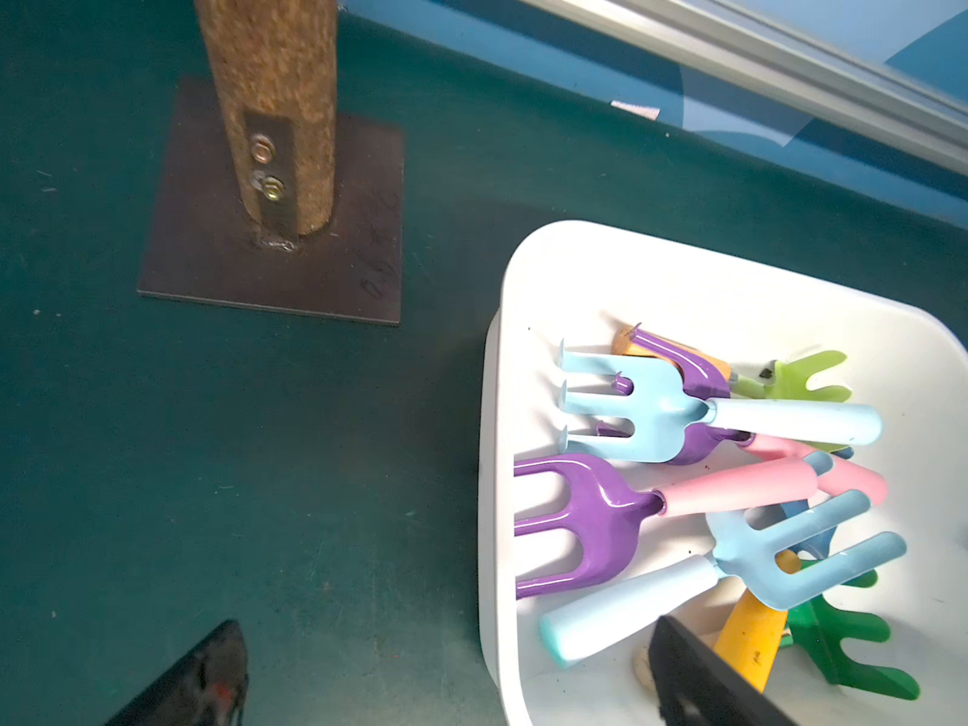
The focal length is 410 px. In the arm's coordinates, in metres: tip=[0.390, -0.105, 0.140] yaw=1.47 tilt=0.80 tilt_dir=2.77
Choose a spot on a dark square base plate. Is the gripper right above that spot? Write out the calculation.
Dark square base plate: at (189, 264)
Spot straight below the gripper: (385, 557)
Offset right in the image ≈ -0.115 m
Offset up in the image ≈ 0.145 m
Image right, in the arm's axes = (cos(yaw), sin(yaw)) = (cos(1.47), sin(1.47)) = (0.101, 0.995)
Image up, in the arm's axes = (-sin(yaw), cos(yaw)) = (-0.995, 0.101)
Move = offset right × image right + offset up × image up = -0.115 × (0.101, 0.995) + 0.145 × (-0.995, 0.101) = (-0.156, -0.100) m
New position = tip + move = (0.390, -0.105) + (-0.156, -0.100) = (0.234, -0.205) m
Length of the move = √((-0.156)² + (-0.100)²) = 0.185 m
Lined up (within 0.02 m)? 0.185 ≥ 0.02, so no
